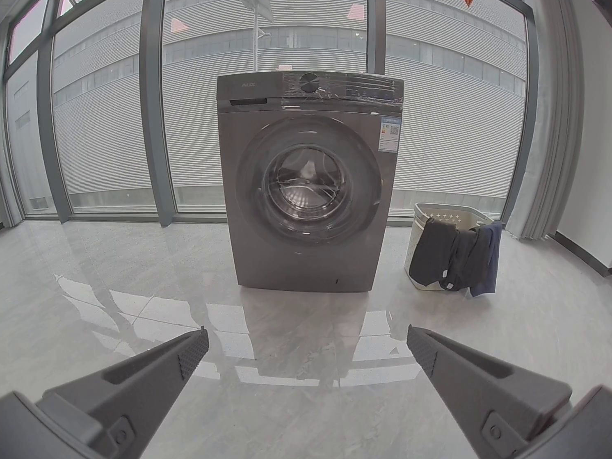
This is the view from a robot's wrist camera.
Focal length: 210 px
Judging by the image, how wide do you think the washing machine is, in inches? Answer in JSON. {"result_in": 22.8}
How far is the washing machine from me, looking through this camera, in inches? Answer in JSON. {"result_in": 25.2}
